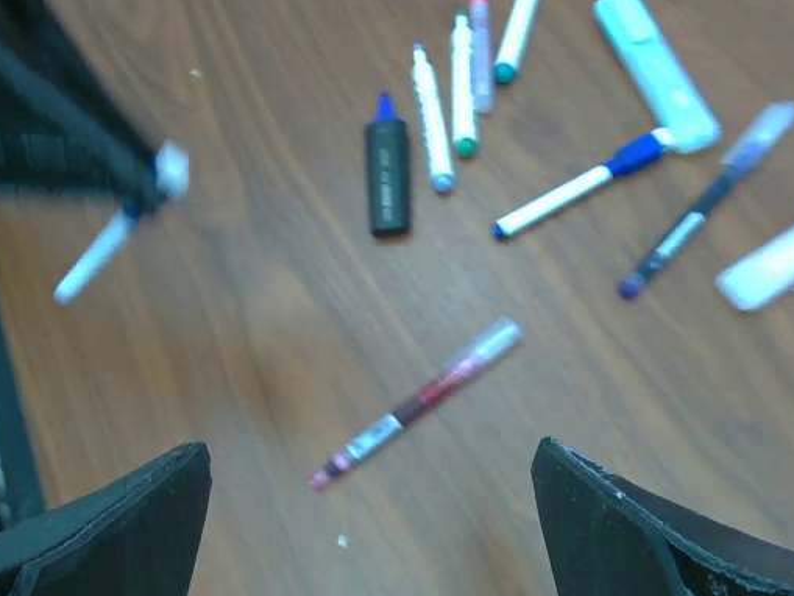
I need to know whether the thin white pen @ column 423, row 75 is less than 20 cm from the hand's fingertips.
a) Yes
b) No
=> b
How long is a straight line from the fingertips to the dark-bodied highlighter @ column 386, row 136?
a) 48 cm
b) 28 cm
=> b
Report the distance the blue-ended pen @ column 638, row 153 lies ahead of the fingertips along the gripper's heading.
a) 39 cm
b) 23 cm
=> b
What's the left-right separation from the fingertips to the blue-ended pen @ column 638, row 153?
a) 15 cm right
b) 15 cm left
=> a
